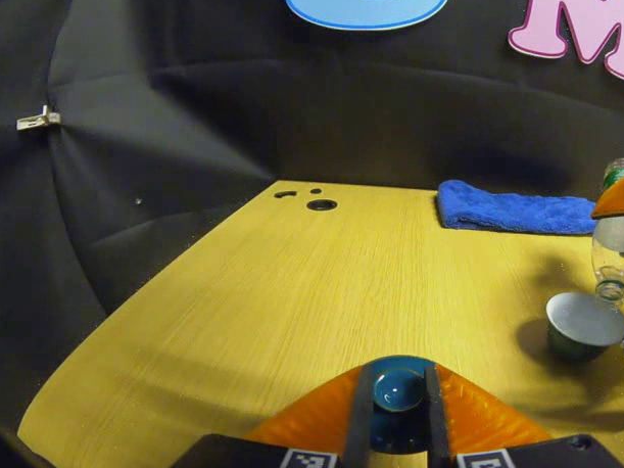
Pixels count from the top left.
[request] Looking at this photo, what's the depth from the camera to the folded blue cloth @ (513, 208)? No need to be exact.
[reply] About 20 inches
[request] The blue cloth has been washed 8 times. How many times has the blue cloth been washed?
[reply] 8 times
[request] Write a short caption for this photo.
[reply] Robot gripper working at a wooden table
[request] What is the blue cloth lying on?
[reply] The wooden tabletop
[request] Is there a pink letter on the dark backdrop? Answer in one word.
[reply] Yes
